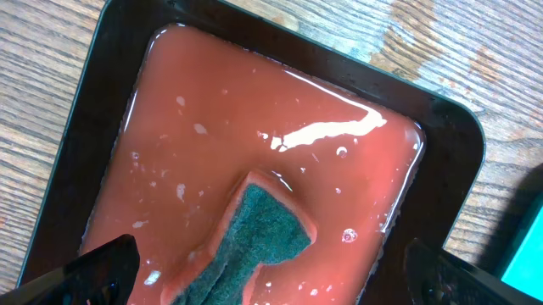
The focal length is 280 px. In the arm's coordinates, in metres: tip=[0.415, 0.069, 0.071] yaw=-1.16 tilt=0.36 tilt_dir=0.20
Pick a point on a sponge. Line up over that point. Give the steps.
Sponge: pixel (265, 233)
Where the gripper would land: (263, 211)
Error right in the image ≈ 0.001 m
Error up in the image ≈ -0.011 m
Image right, in the arm's axes = (cos(yaw), sin(yaw)) = (cos(-1.16), sin(-1.16)) = (0.399, -0.917)
Image up, in the arm's axes = (-sin(yaw), cos(yaw)) = (0.917, 0.399)
Move = error right × image right + error up × image up = 0.001 × (0.399, -0.917) + (-0.011) × (0.917, 0.399) = (-0.010, -0.005) m
Target = tip + move = (0.415, 0.069) + (-0.010, -0.005) = (0.405, 0.064) m
Length of the move = √((-0.010)² + (-0.005)²) = 0.011 m
Lined up before the move (within 0.02 m)? 0.011 < 0.02, so yes
